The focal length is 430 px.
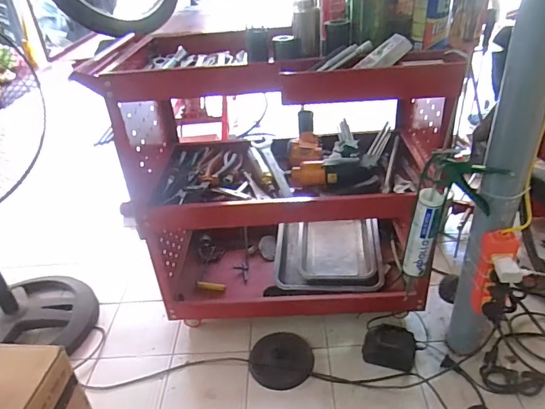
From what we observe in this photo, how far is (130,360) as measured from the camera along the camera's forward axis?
1.091 meters

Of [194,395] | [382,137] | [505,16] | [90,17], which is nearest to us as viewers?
[505,16]

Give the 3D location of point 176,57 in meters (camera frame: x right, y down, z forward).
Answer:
(-0.218, -0.335, 0.977)

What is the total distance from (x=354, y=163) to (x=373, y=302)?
1.172 feet

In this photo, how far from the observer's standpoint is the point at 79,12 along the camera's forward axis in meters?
1.395

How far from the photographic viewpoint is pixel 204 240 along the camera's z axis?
132.1 cm

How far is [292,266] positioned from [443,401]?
0.484 metres

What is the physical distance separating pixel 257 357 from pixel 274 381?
0.070 m

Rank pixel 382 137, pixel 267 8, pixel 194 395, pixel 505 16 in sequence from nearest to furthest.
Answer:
pixel 505 16 < pixel 194 395 < pixel 382 137 < pixel 267 8

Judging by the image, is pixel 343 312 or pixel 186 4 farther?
pixel 186 4

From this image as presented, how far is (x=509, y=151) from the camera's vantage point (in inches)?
29.41

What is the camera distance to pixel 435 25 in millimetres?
723

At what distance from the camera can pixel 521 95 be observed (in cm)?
70.6

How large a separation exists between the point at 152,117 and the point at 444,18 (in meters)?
0.680

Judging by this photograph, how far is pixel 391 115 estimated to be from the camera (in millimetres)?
1157

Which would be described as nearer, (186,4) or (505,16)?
(505,16)

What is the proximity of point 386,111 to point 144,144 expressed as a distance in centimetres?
63.6

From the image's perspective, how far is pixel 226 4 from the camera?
79.75 inches

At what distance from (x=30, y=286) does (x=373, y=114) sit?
45.05 inches

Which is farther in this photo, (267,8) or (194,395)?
(267,8)

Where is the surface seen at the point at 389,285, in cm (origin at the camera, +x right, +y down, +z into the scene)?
(31.6, 22.0, 116.1)

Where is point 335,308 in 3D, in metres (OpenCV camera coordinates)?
(0.168, 0.277, 1.138)

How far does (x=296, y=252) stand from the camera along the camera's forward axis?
48.53 inches
